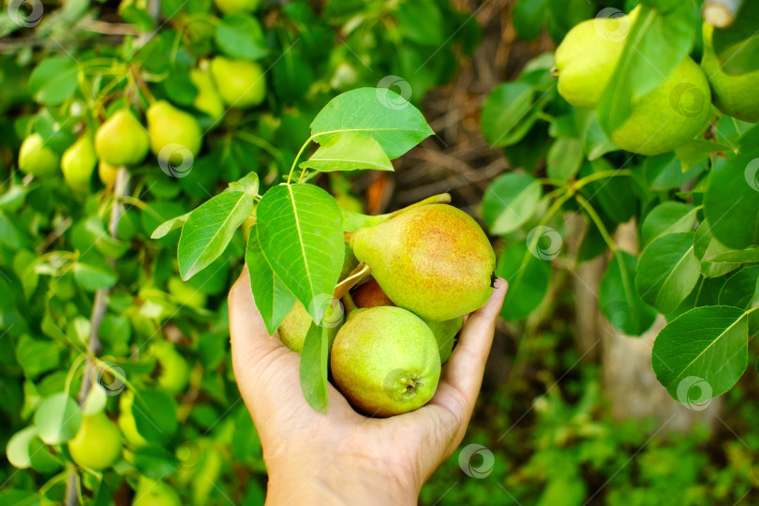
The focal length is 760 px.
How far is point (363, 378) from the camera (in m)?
0.474
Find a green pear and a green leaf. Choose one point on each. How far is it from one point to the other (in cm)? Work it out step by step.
Green pear: pixel (430, 260), depth ≈ 47.4 cm
Green leaf: pixel (303, 242), depth ≈ 40.7 cm
Gap in the image plane ≈ 7.3 cm
Depth gap = 47.4 - 40.7 = 6.7 cm
Straight-line distance = sqrt(gap in the image plane^2 + depth gap^2) = sqrt(7.3^2 + 6.7^2) = 9.9 cm
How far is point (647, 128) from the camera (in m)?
0.449
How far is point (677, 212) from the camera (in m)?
0.528
